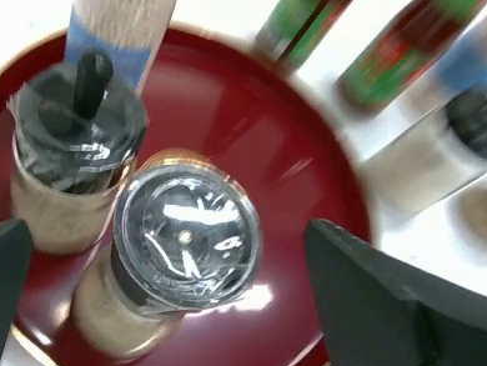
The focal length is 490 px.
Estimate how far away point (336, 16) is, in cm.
40.9
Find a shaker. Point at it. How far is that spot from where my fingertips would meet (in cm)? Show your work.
Where the fingertips would meet: pixel (164, 231), depth ~ 14.9 cm
Shaker: pixel (80, 119), depth ~ 22.4 cm
Ahead = object depth - fingertip depth = 22.4 - 14.9 = 7.5 cm
Right of the fingertips ~ -4.1 cm
Down from the fingertips ~ -4.3 cm
Straight-line distance = sqrt(ahead**2 + right**2 + down**2) = sqrt(7.5**2 + (-4.1)**2 + (-4.3)**2) = 9.6 cm
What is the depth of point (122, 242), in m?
0.184
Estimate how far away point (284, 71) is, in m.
0.426
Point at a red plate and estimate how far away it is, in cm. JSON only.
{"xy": [232, 360], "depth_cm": 30.7}
